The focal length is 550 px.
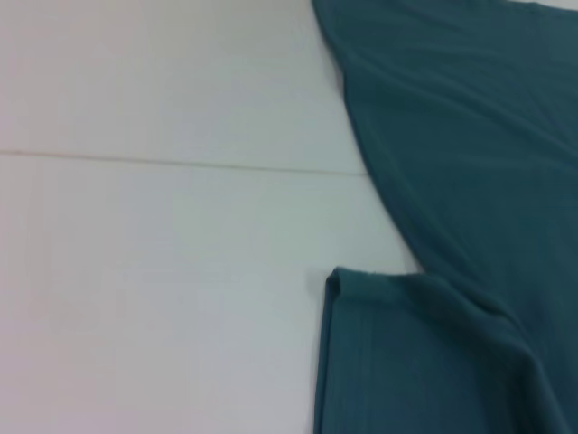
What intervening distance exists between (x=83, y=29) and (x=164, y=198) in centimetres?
19.2

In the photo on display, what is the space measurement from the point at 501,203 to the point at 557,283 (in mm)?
65

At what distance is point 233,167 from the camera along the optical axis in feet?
1.100

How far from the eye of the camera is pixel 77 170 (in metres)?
0.309

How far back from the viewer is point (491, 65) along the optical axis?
493 mm

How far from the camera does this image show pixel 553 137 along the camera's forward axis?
42.1cm

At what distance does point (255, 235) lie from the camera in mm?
297

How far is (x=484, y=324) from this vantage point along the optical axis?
0.844 feet

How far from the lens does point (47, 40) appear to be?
39.7cm

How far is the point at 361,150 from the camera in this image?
1.214 feet

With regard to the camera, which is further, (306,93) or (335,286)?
(306,93)

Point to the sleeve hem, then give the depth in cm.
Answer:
[361, 363], 25.0 cm

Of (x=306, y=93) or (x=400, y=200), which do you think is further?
(x=306, y=93)

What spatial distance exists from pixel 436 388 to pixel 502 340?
0.037 metres

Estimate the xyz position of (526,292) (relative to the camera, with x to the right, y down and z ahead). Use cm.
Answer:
(13.1, 3.9, 29.9)

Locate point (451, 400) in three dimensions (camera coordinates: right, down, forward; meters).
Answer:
(0.074, 0.079, 0.245)

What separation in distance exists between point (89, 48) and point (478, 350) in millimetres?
328

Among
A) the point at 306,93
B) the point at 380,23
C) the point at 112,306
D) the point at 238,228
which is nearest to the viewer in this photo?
the point at 112,306
